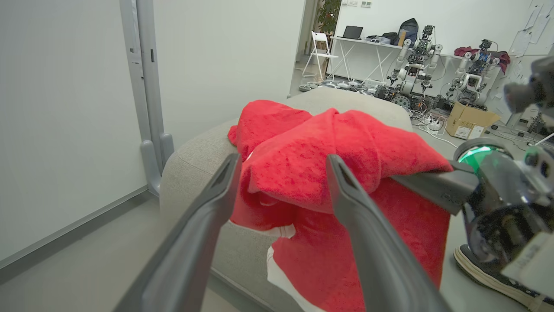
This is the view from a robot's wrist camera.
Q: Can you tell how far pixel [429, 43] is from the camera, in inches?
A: 90.1 inches
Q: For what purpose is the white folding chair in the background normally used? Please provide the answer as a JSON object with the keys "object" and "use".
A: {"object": "white folding chair", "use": "sitting"}
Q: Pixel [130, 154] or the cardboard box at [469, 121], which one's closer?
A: Pixel [130, 154]
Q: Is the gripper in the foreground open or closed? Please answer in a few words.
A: It is open.
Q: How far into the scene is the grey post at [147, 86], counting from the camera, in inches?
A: 23.7 inches
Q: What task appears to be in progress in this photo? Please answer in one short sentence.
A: Robotic grippers appear to be handling a piece of red fabric on a rounded, light-coloured surface.
